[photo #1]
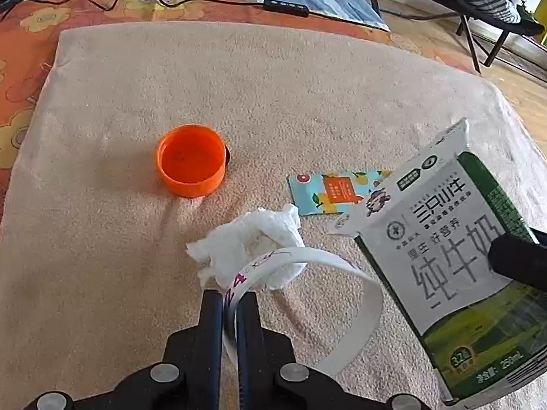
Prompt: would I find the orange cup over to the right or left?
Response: Left

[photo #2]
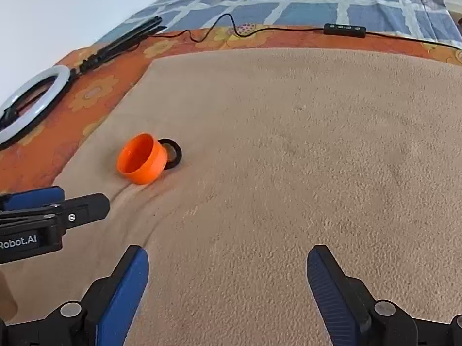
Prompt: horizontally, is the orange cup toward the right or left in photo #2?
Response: Left

